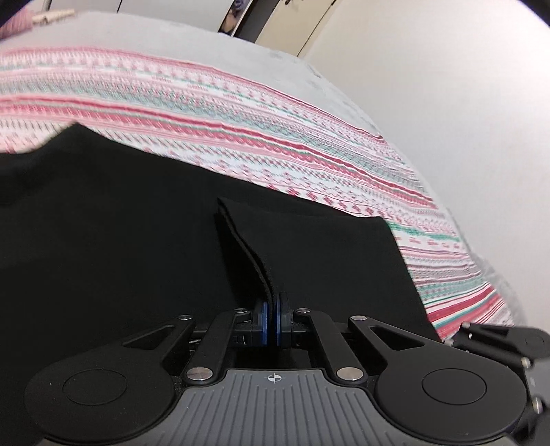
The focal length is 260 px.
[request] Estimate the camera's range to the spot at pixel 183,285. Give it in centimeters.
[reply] Roughly 15.3 cm.
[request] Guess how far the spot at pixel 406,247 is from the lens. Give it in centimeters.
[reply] 35.2 cm or so.
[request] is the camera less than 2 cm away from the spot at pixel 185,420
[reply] No.
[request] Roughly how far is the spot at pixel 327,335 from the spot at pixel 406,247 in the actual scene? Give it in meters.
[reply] Approximately 0.328 m.
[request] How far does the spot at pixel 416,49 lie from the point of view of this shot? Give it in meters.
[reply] Somewhere near 1.222 m.
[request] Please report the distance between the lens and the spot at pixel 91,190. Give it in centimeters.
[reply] Estimated at 15.6 cm.
